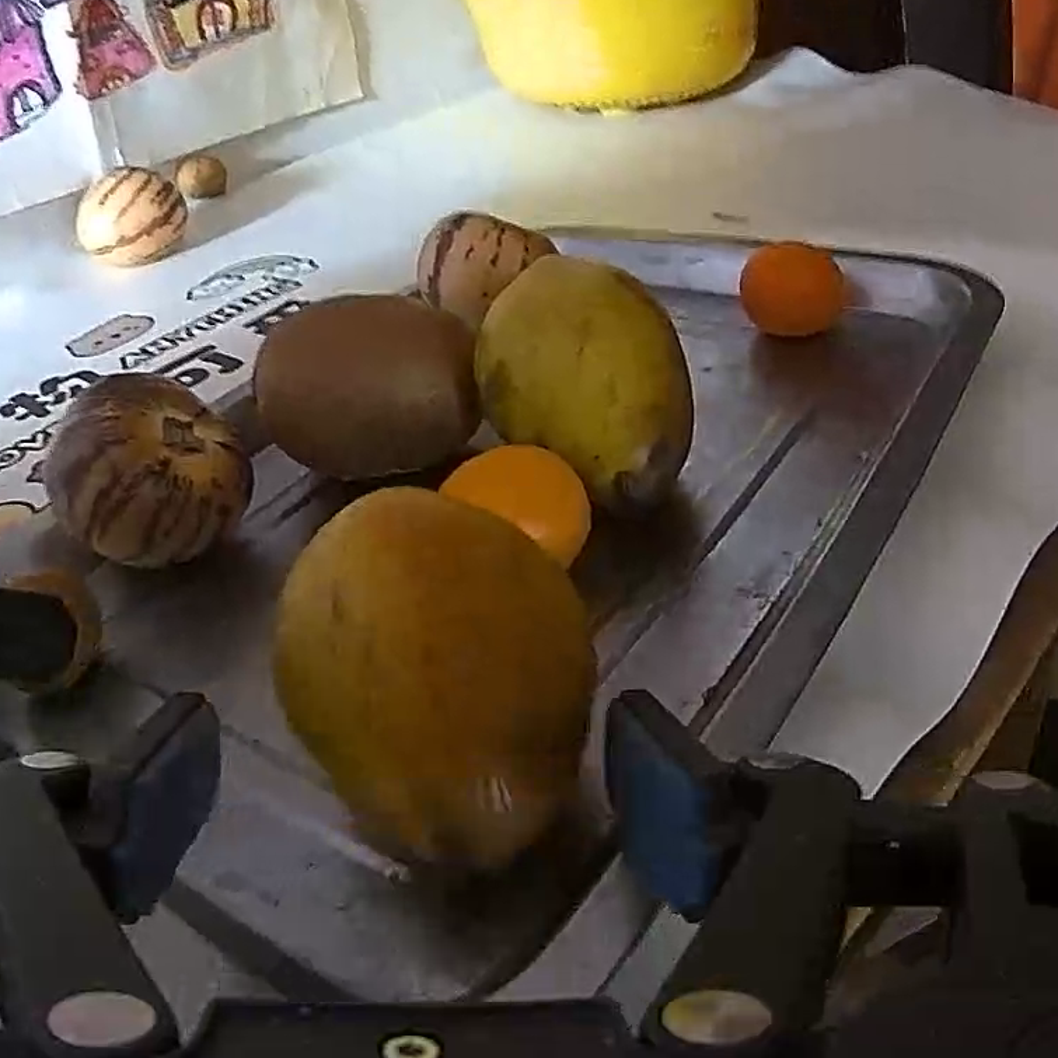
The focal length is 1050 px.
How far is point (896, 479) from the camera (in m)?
0.21
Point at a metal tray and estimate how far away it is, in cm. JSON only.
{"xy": [715, 603], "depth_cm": 21.2}
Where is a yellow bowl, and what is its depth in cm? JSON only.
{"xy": [597, 27], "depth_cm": 52.4}
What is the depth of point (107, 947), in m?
0.06
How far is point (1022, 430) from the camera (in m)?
0.24
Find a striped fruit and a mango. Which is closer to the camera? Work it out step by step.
Striped fruit: at (131, 217), depth ≈ 47.1 cm
Mango: at (582, 369), depth ≈ 23.2 cm
Compare the depths: 23.2 < 47.1
Closer: mango
